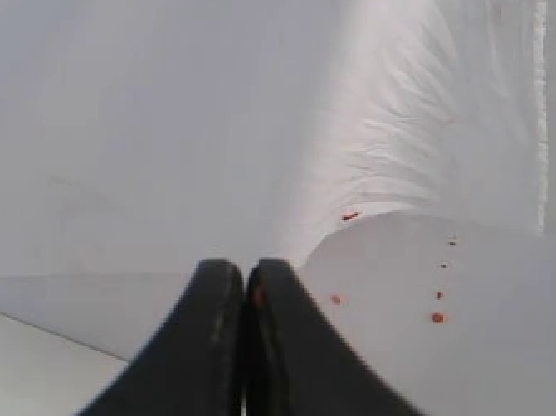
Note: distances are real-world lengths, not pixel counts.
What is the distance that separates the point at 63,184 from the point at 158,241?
0.329 feet

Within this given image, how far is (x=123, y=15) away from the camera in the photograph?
0.641 meters

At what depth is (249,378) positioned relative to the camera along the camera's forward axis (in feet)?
0.350

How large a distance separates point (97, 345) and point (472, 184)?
1.264ft

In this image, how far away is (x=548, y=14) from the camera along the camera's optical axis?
563mm

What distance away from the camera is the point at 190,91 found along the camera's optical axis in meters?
0.649

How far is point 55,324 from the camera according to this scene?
788mm

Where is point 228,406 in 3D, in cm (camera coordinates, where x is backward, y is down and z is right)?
(-8.3, 1.9, -0.5)

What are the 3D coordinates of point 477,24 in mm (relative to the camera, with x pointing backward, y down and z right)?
(-571, -129, 139)

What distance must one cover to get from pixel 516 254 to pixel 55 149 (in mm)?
393

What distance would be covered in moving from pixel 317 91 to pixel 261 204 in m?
0.111

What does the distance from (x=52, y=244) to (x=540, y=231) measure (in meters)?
0.422

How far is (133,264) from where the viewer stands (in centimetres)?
73.1

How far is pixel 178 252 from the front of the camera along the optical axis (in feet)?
2.337

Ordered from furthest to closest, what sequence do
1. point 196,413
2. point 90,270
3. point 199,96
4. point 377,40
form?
point 90,270 > point 199,96 > point 377,40 > point 196,413

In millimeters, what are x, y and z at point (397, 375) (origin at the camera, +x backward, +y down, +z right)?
(-712, 139, 99)

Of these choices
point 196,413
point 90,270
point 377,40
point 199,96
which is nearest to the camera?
point 196,413

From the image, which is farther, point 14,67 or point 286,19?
point 14,67

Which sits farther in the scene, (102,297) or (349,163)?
(102,297)

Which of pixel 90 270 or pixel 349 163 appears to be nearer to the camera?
pixel 349 163

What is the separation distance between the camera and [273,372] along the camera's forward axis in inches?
3.45

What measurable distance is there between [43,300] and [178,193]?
195mm

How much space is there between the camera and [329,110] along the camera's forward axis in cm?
57.6
